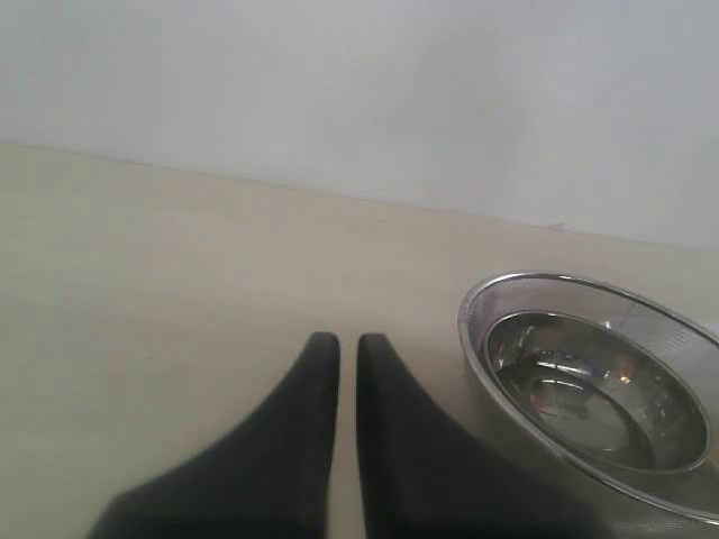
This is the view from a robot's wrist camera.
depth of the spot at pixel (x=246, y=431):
8 cm
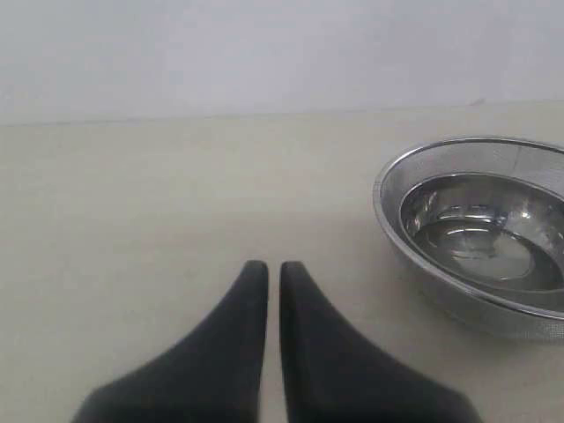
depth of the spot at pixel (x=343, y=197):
47 cm
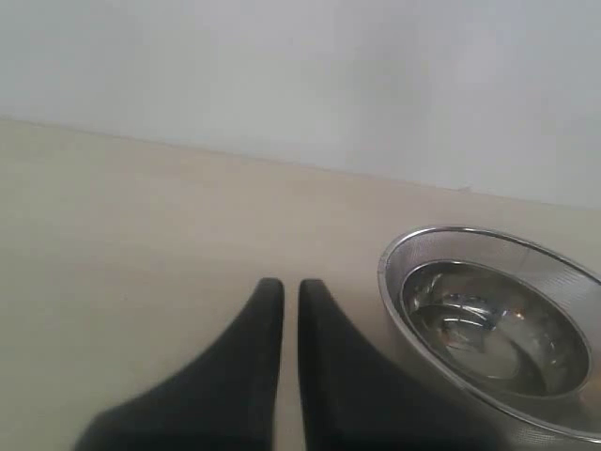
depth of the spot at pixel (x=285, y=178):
65 cm
